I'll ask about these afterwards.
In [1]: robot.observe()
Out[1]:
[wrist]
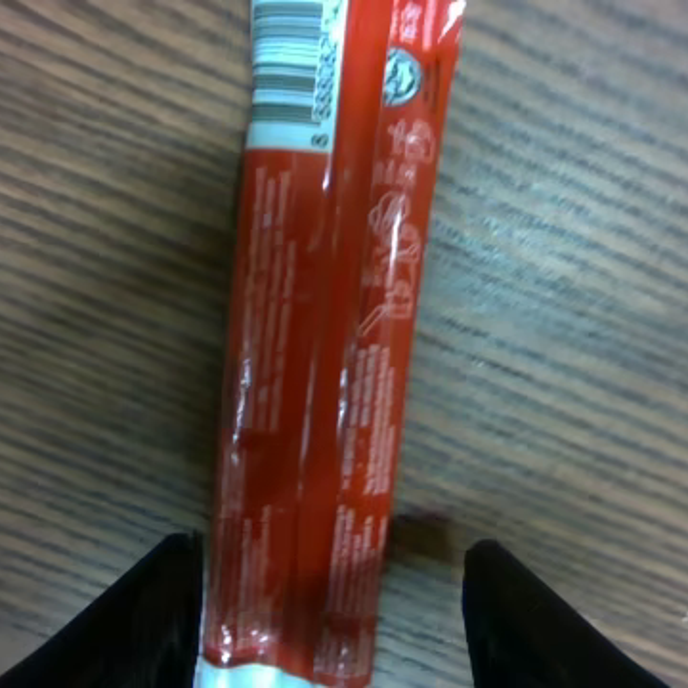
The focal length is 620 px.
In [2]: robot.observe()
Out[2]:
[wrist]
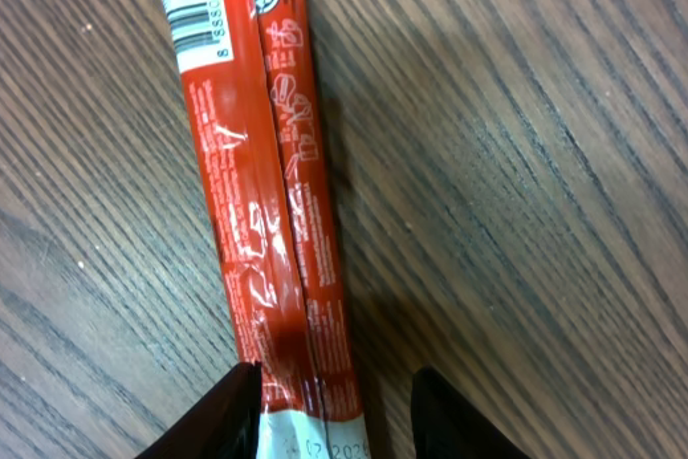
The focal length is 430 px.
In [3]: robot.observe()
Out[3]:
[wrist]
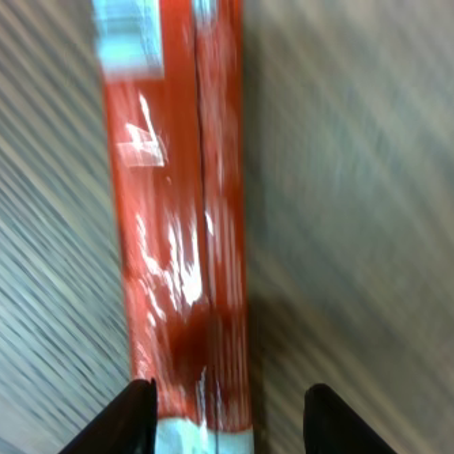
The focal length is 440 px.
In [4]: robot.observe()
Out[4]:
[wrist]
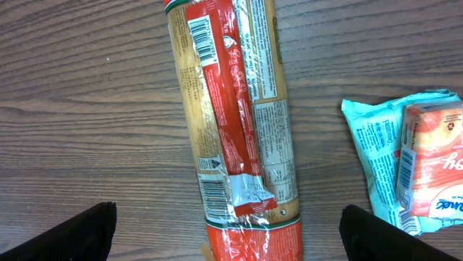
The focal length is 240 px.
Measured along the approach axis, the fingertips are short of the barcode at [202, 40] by 101 mm.
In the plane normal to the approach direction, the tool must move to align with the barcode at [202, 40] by 19 mm to the left and 60 mm up.
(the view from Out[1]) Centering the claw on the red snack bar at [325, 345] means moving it 2 mm to the left and 32 mm up.
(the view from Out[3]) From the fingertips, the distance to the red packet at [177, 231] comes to 39 mm.
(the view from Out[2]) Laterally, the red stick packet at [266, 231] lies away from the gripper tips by 15 mm to the left.
